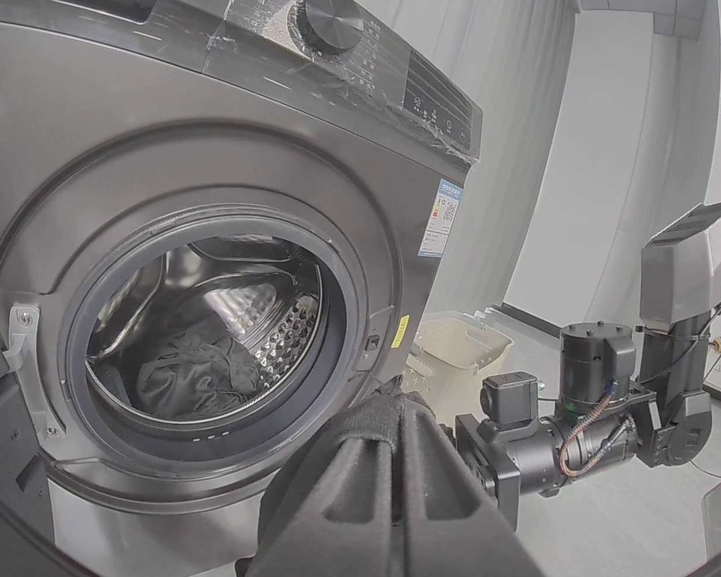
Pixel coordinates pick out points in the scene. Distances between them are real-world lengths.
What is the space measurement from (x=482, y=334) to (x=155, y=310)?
37.06 inches

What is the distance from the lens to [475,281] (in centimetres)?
191.8

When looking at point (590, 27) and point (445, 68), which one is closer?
point (445, 68)

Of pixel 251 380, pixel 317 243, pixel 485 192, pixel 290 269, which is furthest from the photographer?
pixel 485 192

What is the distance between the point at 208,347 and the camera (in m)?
0.523

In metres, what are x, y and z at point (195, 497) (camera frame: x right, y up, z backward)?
(-0.212, -0.274, -0.337)

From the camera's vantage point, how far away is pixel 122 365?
469mm

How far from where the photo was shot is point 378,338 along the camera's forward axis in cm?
45.0

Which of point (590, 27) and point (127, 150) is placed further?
point (590, 27)

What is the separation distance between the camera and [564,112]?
193.6 cm

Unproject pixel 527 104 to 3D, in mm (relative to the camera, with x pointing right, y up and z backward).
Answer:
(1053, 1147, -1536)

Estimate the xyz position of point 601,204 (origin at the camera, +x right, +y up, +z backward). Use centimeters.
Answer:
(185.8, 60.2, -187.6)

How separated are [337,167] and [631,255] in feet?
8.412

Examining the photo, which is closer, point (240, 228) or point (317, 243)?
point (240, 228)

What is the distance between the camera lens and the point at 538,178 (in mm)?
2059

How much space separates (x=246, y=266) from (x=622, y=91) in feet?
9.677

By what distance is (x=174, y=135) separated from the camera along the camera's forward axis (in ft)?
0.608

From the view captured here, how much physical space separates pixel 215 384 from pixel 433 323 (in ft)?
2.330

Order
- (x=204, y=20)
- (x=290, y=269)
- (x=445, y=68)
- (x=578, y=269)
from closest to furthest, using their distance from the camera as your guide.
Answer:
(x=204, y=20)
(x=290, y=269)
(x=445, y=68)
(x=578, y=269)

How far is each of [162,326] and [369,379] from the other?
388 mm

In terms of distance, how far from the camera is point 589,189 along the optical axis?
6.283 ft

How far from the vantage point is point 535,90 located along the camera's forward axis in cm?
154.6

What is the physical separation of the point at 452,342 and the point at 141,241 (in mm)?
1040
